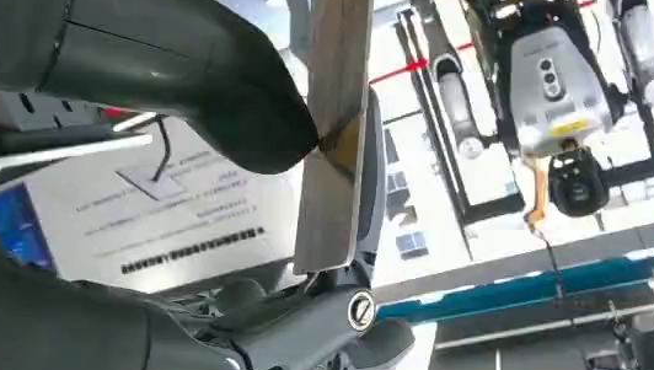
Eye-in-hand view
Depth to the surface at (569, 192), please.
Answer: 1829 mm
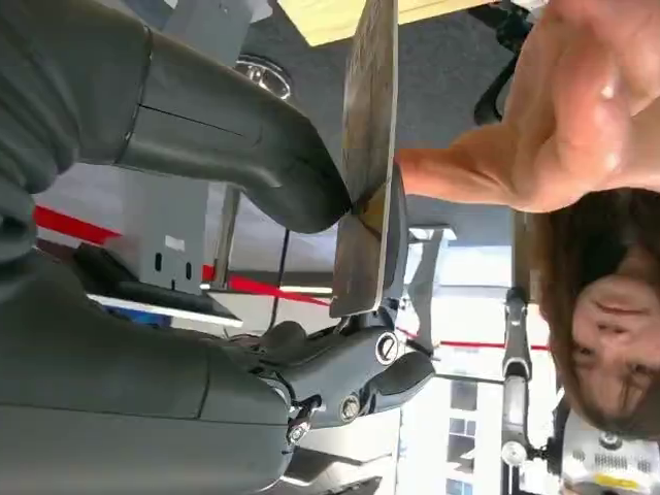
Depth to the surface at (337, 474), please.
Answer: 5102 mm
